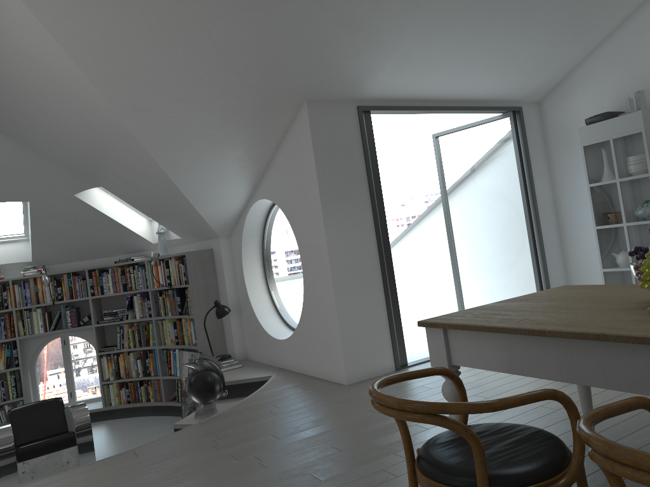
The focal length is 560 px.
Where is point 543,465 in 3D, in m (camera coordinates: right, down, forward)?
(0.62, 0.67, 1.59)

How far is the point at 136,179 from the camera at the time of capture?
18.5ft

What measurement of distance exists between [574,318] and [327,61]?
10.1ft

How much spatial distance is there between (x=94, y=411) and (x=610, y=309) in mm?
7134

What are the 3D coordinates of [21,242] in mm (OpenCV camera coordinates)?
(-4100, 215, 7611)

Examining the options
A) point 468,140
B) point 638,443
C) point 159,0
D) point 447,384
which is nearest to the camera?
point 447,384

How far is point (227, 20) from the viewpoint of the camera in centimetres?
375

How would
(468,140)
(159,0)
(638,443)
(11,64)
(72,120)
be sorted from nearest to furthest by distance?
(638,443)
(159,0)
(11,64)
(72,120)
(468,140)

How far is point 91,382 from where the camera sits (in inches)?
1170

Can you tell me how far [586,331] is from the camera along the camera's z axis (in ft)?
5.83

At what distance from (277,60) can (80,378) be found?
29.5 meters

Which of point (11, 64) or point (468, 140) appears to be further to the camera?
point (468, 140)

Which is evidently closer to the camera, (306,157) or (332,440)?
(332,440)

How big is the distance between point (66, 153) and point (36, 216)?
176 centimetres

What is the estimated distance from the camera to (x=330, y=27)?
4.14 meters

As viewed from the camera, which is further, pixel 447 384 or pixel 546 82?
pixel 546 82

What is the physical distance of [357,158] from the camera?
504cm

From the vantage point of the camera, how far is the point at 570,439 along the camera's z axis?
2941 millimetres

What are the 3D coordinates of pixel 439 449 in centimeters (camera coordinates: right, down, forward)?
(36, 71, 179)

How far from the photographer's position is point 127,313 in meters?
7.52

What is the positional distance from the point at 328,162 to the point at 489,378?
219 centimetres

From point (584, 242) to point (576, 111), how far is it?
1.41m

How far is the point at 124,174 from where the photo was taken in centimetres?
563
